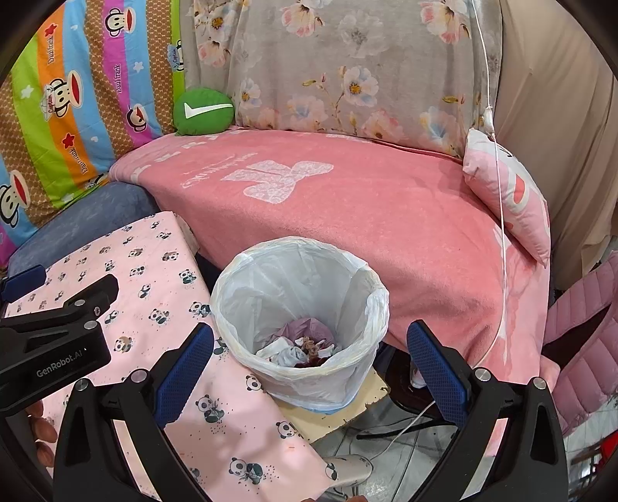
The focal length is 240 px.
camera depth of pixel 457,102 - 595 millimetres
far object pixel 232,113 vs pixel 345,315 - pixel 232,113
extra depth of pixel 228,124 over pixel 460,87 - 573 millimetres
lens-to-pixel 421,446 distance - 675 millimetres
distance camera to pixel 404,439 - 711 millimetres
